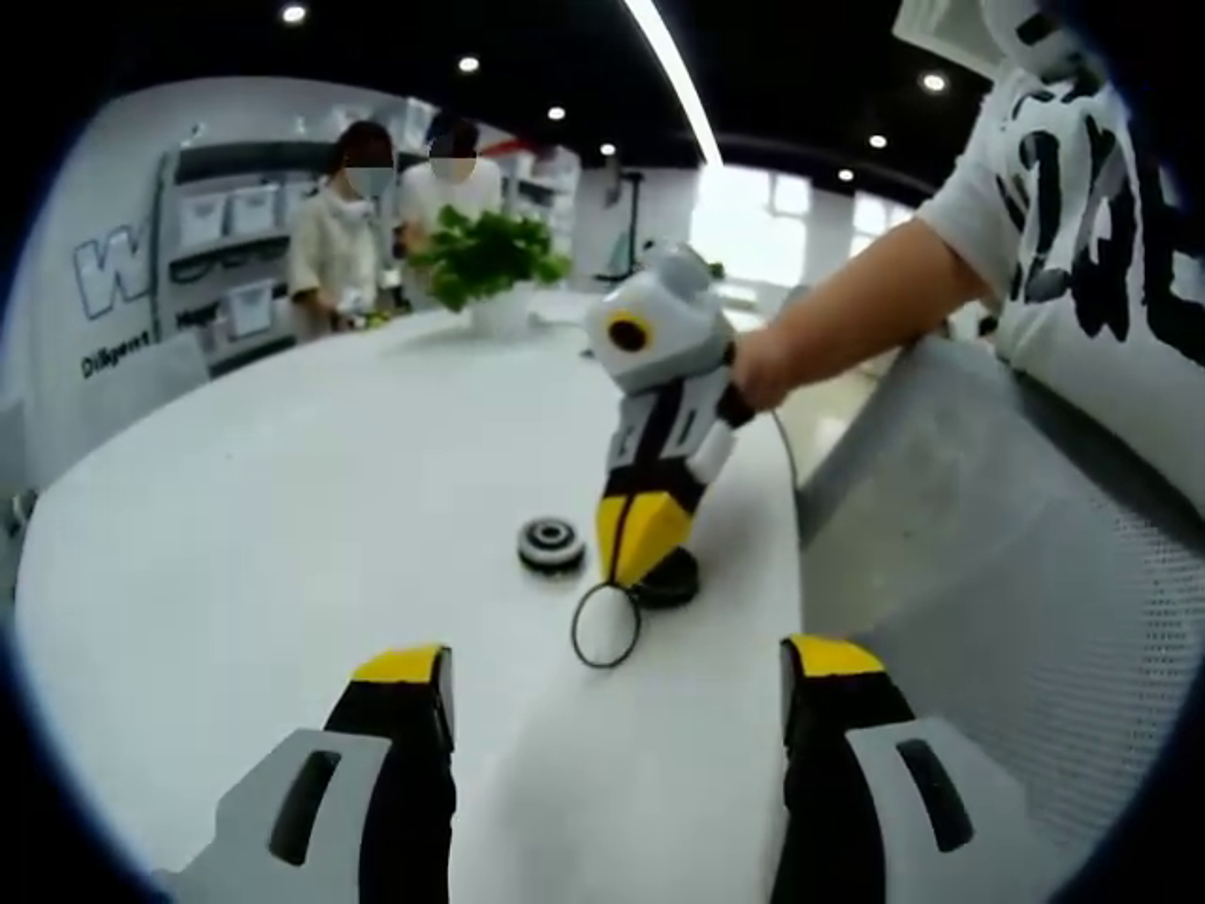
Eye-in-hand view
the wheel at (550, 543) grasp width:
4.0 cm
distance from camera to the wheel at (550, 543):
23.7 cm
